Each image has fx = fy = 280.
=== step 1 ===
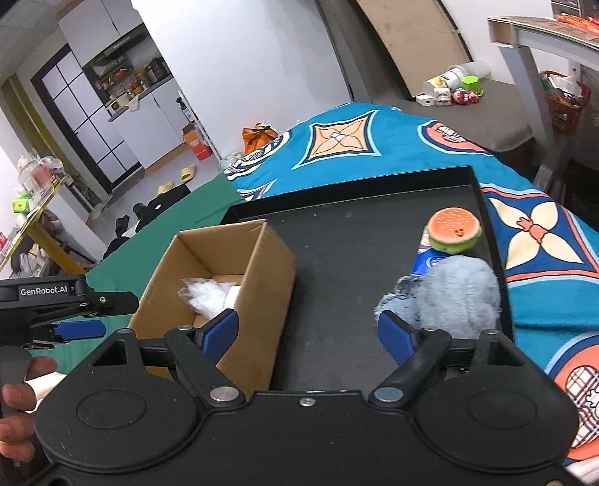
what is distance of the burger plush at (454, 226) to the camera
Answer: about 10.5 inches
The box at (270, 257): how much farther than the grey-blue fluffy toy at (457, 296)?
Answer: about 4.0 inches
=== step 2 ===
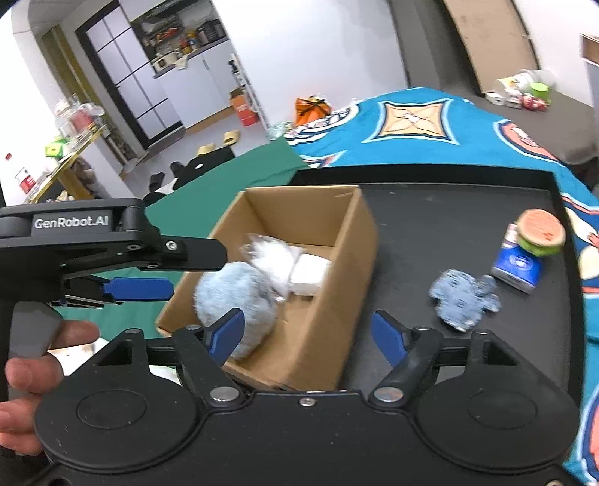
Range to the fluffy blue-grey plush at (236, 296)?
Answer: about 9.9 inches
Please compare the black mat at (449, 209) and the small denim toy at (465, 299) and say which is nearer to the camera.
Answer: the small denim toy
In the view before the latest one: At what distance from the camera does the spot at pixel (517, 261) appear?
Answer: about 10.4 inches
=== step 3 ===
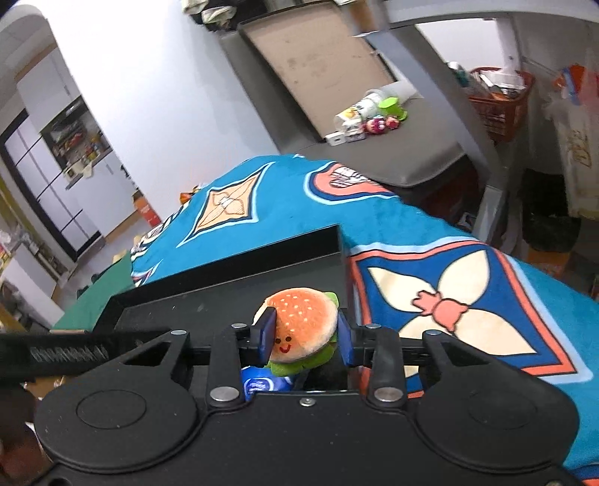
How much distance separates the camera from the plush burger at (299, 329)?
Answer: about 5.1 inches
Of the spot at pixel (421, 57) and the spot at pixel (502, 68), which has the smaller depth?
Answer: the spot at pixel (421, 57)
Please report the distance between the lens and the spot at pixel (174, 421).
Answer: about 1.7 inches
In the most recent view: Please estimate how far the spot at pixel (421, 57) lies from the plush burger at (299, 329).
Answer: about 11.5 inches
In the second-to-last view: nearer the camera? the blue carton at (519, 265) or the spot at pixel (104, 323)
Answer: the blue carton at (519, 265)
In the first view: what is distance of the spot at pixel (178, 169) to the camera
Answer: about 88.1 inches
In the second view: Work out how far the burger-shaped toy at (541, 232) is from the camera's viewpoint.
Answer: about 8.4 inches
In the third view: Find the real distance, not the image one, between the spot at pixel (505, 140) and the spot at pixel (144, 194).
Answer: about 64.5 inches
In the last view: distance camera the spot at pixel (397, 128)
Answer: about 22.8 inches
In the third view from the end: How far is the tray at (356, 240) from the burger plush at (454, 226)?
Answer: about 5.7 inches
